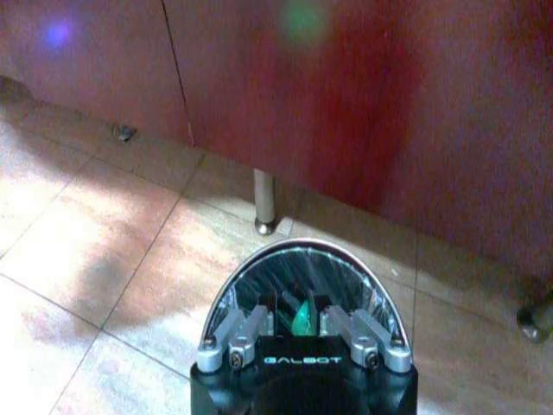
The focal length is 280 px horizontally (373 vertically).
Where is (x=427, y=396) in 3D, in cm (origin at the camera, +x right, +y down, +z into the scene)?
(28.7, 26.3, 53.8)

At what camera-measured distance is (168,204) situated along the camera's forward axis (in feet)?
2.48

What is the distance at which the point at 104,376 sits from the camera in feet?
1.81

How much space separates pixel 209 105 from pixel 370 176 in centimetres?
28.1

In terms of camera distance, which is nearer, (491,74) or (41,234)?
(491,74)

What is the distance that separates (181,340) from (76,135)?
0.65m

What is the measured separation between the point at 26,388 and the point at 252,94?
0.60 metres

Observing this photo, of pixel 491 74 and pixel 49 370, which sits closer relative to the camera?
pixel 491 74

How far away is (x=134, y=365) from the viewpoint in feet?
1.84

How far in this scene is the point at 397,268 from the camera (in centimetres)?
66.8

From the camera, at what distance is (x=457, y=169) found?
14.92 inches

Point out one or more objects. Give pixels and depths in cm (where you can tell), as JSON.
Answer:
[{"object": "small green packet", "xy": [303, 316]}, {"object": "metal cabinet leg", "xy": [266, 202], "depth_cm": 65.8}]

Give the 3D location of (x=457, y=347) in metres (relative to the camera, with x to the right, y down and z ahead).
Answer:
(0.373, 0.208, 0.581)

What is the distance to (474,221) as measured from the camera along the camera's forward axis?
409 millimetres

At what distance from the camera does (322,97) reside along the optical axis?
39.5cm

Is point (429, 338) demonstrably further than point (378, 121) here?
Yes

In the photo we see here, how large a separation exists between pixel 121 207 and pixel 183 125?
0.34 m

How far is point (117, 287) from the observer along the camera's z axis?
64.2 cm
